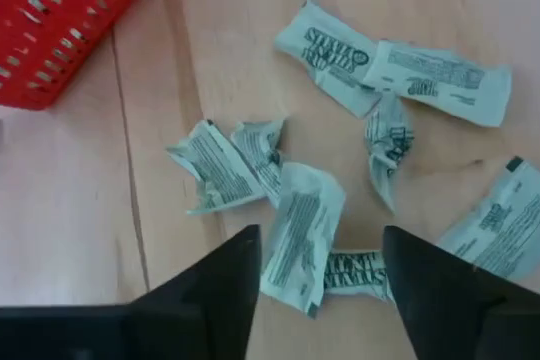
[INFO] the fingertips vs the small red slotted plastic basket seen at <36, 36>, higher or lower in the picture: lower
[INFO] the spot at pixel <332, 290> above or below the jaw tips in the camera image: below
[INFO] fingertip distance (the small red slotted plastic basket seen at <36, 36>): 6.5in
